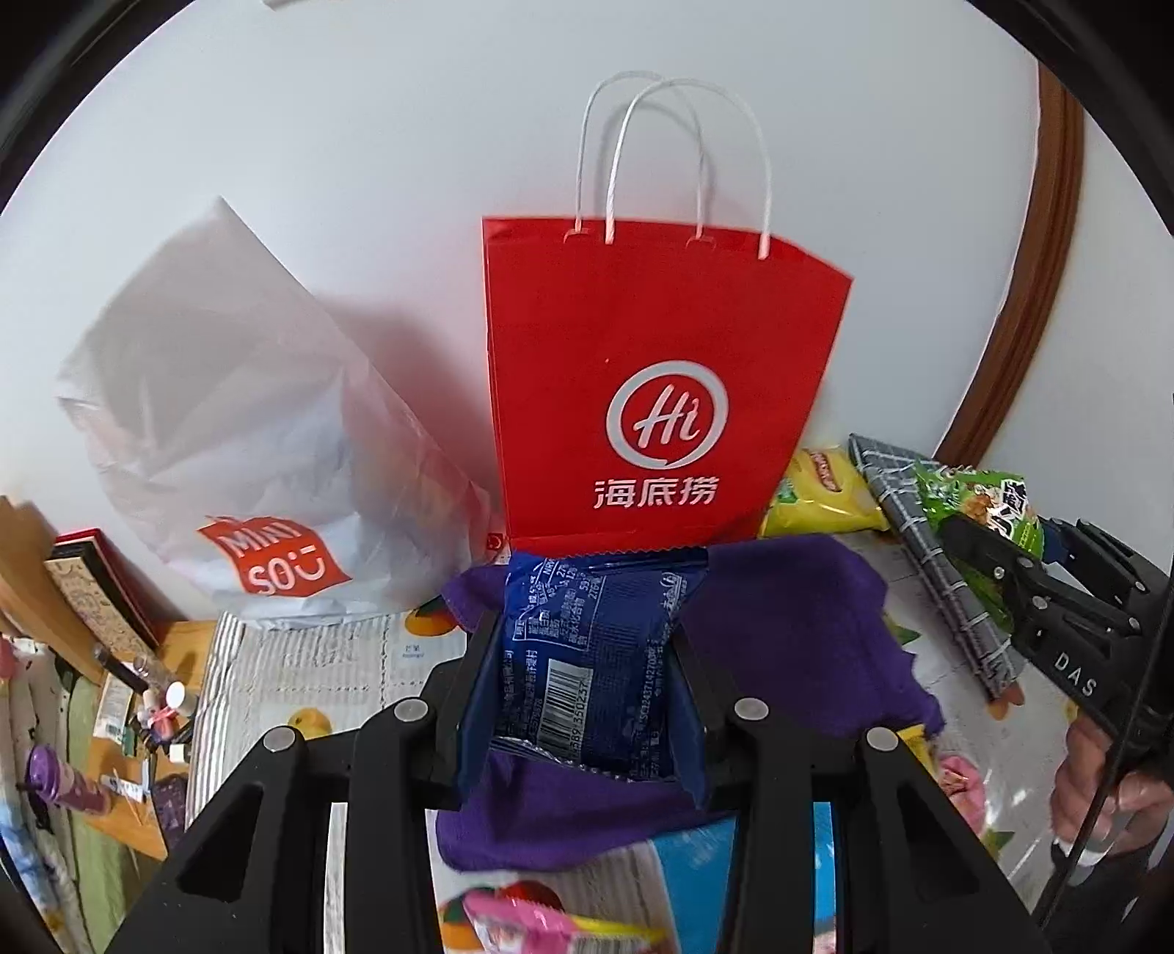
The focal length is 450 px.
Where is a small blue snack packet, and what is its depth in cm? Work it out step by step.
Position in the image: (585, 624)
Opposite edges: (501, 637), (662, 663)
Size in pixels = sqrt((662 - 501)**2 + (663 - 637)**2) = 163 px
Real size ~ 3.8 cm
Depth = focal length * real size / size in pixels = 450 * 3.8 / 163 = 10.5 cm
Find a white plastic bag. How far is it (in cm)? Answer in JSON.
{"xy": [246, 439], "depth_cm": 18.0}
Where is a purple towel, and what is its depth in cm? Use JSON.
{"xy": [789, 610], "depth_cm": 35.1}
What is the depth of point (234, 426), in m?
0.171
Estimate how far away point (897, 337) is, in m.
0.396
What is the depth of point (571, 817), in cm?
23.0
